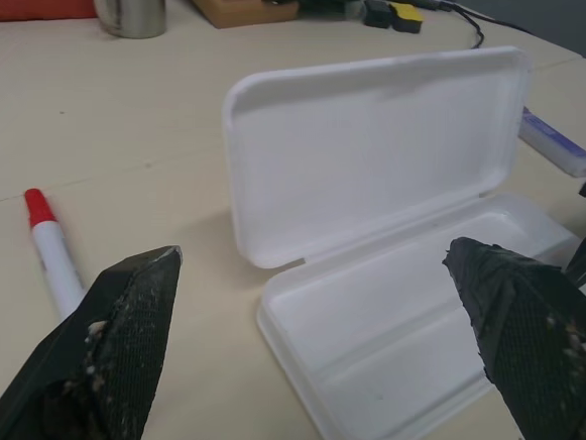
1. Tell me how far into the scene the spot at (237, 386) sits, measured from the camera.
~17.8 centimeters
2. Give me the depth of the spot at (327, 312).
~21.4 centimeters
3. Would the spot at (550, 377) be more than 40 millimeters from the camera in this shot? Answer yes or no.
Yes
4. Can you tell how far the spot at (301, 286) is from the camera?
~22.1 centimeters
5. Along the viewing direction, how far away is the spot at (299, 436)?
~16.6 centimeters
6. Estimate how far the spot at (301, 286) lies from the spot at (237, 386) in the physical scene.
~6.5 centimeters
